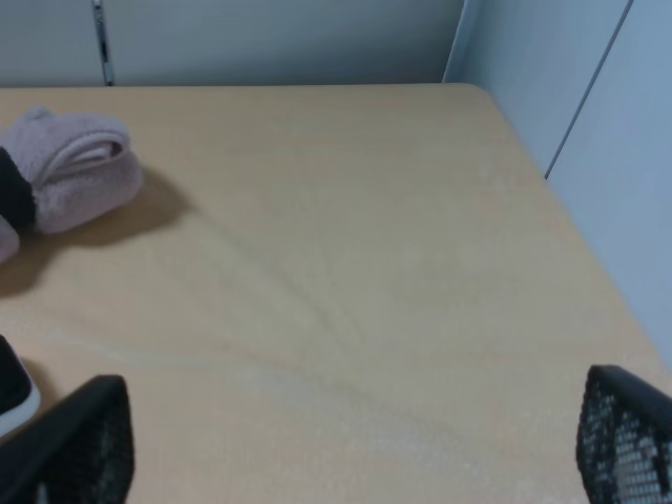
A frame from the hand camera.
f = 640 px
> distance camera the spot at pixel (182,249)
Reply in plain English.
Seen from the camera, the spot at pixel (182,249) lies at a depth of 50.2 cm.
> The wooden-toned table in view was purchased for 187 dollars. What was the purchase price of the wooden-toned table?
The table was purchased for 187 dollars.
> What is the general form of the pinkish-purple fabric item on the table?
A rolled bundle
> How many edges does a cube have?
Twelve
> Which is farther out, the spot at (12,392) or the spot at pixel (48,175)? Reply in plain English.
Checking the spot at (12,392) against the spot at pixel (48,175), the farther from the camera turns out to be the spot at pixel (48,175).
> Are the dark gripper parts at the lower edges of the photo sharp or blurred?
Blurred
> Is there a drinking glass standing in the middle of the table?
No
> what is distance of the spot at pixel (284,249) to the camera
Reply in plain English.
From the viewpoint of this photo, the spot at pixel (284,249) is 51.6 cm away.
